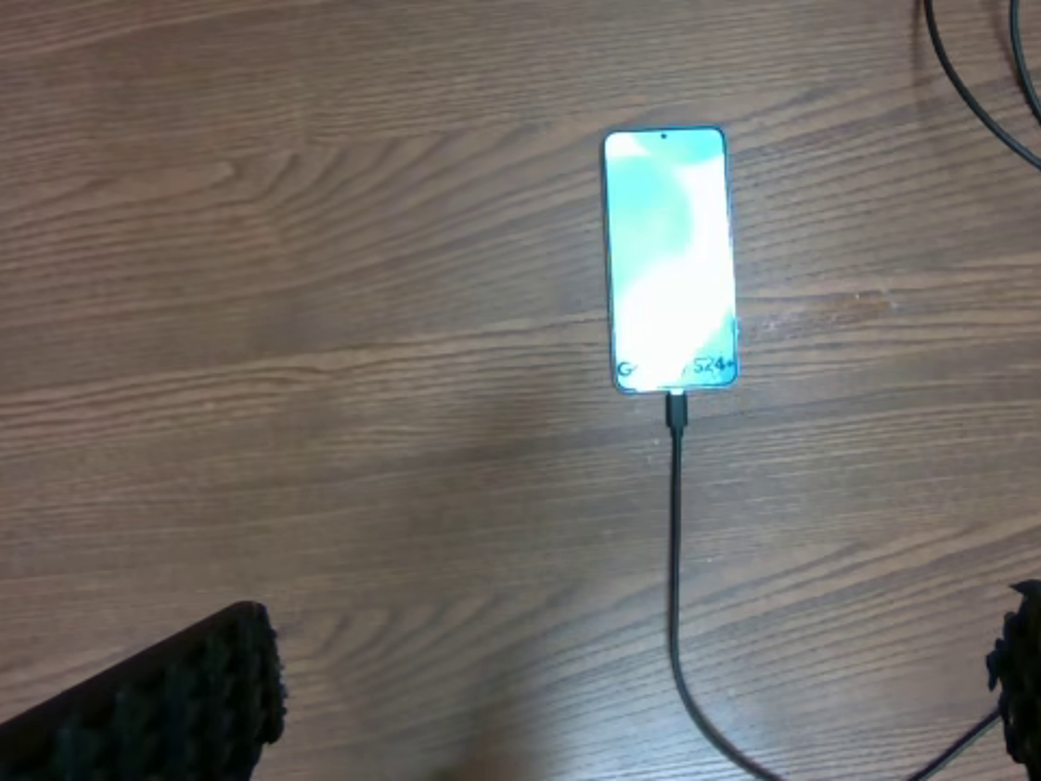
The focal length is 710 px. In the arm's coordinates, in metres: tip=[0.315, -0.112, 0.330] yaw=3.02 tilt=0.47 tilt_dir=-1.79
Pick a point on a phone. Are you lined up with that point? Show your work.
Phone: pixel (666, 183)
Where the gripper would land: (587, 453)
Gap right in the picture: about 0.047 m
Gap up in the picture: about 0.163 m
Picture right, in the arm's axes = (cos(yaw), sin(yaw)) = (cos(3.02), sin(3.02)) = (-0.993, 0.121)
Picture up, in the arm's axes = (-sin(yaw), cos(yaw)) = (-0.121, -0.993)
Move = gap right * picture right + gap up * picture up = 0.047 * (-0.993, 0.121) + 0.163 * (-0.121, -0.993) = (-0.066, -0.156) m
New position = tip + move = (0.315, -0.112) + (-0.066, -0.156) = (0.249, -0.268) m
Length of the move = sqrt((-0.066)^2 + (-0.156)^2) = 0.169 m
Lined up (within 0.02 m)? 0.169 >= 0.02, so no
